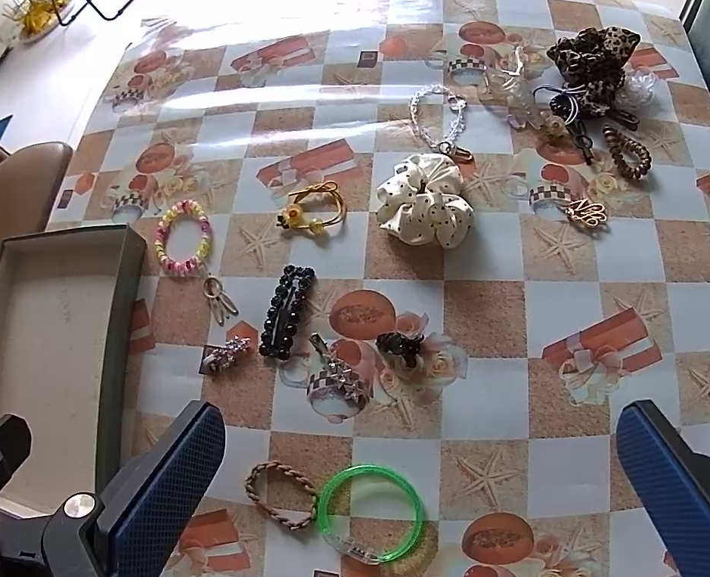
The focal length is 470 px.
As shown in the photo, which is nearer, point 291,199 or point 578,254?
point 578,254

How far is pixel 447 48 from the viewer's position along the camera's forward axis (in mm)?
458

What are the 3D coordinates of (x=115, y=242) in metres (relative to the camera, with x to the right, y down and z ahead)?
(-0.246, -0.044, 0.428)

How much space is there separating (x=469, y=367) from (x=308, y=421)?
0.430 ft

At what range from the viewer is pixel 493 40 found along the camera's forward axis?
1.486ft

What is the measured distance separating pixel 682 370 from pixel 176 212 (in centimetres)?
48.7

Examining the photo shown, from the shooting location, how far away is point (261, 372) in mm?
371

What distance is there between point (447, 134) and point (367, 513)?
341 millimetres

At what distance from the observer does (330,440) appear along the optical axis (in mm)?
343

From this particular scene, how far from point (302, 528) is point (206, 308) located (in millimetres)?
201

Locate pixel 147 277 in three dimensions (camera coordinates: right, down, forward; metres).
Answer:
(-0.203, -0.010, 0.422)

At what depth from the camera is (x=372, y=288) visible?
38.1 cm

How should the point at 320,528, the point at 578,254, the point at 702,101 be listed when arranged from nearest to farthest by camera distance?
1. the point at 320,528
2. the point at 578,254
3. the point at 702,101

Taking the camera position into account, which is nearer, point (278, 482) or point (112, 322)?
point (278, 482)

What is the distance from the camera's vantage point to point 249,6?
1.759ft

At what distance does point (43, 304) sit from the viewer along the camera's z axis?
0.427 m

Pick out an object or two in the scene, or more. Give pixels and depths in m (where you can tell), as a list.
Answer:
- green bangle (371,512)
- table (581,302): 0.347 m
- pastel bead bracelet (182,240)
- leopard scrunchie (593,57): 0.382 m
- braided bracelet (280,493)
- black beaded clip (286,314): 0.374 m

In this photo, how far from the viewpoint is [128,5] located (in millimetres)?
1612
